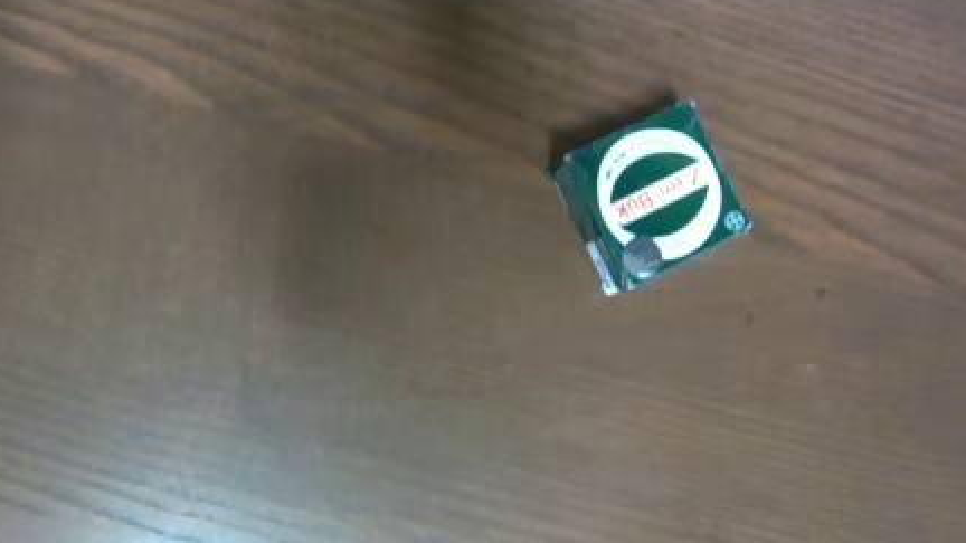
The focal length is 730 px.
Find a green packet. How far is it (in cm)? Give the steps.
Location: (654, 206)
Endpoints: (580, 230), (719, 163)
Size in the image = √((719 − 580)² + (230 − 163)²) = 154 px
Real size ≈ 6.5 cm
Distance from the camera = focal length × real size / size in the image = 730 × 6.5 / 154 = 30.8 cm
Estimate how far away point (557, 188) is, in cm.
32.7
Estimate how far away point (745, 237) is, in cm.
33.6
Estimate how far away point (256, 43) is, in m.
0.317
